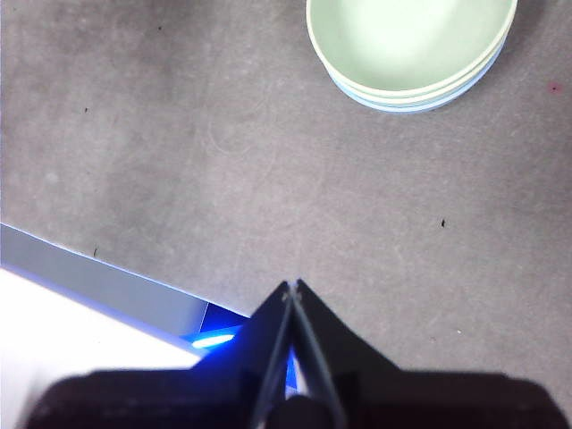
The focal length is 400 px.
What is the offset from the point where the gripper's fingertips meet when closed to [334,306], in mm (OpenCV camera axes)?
(37, 56, 221)

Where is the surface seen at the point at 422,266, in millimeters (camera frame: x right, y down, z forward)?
(107, 45, 335)

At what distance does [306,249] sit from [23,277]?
330 millimetres

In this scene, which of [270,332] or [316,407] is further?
[270,332]

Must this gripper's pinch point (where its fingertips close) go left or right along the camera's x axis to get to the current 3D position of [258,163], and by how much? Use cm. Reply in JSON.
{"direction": "left", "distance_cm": 3.3}

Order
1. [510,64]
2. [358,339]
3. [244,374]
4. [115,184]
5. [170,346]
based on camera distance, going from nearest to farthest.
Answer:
1. [244,374]
2. [358,339]
3. [510,64]
4. [170,346]
5. [115,184]

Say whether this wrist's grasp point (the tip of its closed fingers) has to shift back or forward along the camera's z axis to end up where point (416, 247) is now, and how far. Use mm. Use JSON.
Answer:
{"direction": "forward", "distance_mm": 204}

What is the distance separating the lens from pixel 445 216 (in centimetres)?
33.3

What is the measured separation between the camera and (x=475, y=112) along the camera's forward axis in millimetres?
331

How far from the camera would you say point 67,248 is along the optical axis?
17.47 inches

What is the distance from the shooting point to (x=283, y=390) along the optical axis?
4.28 inches

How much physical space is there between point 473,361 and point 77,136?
1.485ft

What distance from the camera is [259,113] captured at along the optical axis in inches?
15.27

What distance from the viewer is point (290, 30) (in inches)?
15.14

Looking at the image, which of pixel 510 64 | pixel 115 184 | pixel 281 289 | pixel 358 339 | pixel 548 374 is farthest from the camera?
pixel 115 184

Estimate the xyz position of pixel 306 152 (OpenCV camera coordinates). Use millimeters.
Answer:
(12, -56, 372)

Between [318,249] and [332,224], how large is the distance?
0.084 ft

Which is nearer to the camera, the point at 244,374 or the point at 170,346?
the point at 244,374

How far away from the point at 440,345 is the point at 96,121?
41.2 cm

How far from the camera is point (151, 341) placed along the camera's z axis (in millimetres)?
394

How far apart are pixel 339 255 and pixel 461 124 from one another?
0.15 metres

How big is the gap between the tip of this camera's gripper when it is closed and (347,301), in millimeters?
229

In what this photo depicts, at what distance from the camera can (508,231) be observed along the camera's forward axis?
0.32 metres

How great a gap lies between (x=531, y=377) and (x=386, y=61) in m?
0.28

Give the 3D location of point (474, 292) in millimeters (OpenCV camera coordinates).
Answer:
(144, 63, 322)

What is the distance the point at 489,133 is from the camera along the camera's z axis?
32.7cm

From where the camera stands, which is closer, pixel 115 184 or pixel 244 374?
pixel 244 374
